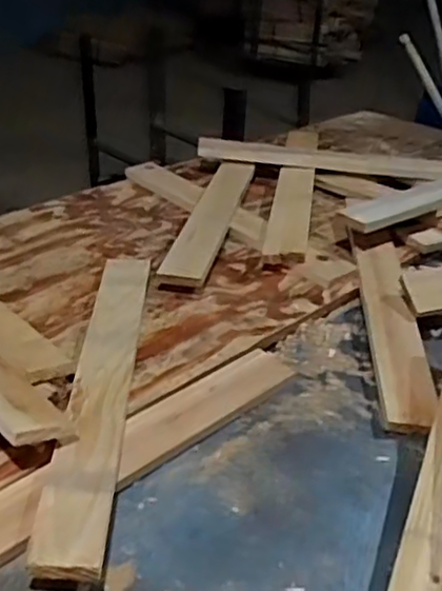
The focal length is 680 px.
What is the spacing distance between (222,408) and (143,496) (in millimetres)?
133

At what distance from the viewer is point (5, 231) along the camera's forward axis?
981mm

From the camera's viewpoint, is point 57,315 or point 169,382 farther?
point 57,315

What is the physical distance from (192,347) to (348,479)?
22.4cm

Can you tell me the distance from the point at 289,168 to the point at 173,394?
53.3 cm

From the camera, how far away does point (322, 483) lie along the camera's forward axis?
2.049ft

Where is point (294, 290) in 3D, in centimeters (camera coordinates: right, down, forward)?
(9.1, -0.6, 84.8)

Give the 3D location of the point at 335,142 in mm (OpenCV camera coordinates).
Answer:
(214, -287, 1289)

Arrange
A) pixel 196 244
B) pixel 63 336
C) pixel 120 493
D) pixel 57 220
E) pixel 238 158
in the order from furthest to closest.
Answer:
pixel 238 158
pixel 57 220
pixel 196 244
pixel 63 336
pixel 120 493

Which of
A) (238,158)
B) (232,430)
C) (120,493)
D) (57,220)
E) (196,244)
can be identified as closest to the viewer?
(120,493)

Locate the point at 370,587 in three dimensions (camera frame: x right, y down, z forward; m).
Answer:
(0.120, 0.234, 0.547)

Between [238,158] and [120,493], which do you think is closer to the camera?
[120,493]

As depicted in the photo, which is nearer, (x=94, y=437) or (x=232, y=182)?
(x=94, y=437)

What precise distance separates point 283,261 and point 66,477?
16.52 inches

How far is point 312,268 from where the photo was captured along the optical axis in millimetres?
878

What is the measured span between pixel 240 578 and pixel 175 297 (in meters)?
0.37

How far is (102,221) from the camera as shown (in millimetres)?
1008

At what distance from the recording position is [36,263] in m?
0.90

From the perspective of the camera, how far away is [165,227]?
1.00 m

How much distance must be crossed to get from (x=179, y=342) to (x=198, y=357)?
0.102 ft

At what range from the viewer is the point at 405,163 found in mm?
1086

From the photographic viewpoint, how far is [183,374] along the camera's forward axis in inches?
28.30

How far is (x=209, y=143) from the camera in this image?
114.0cm
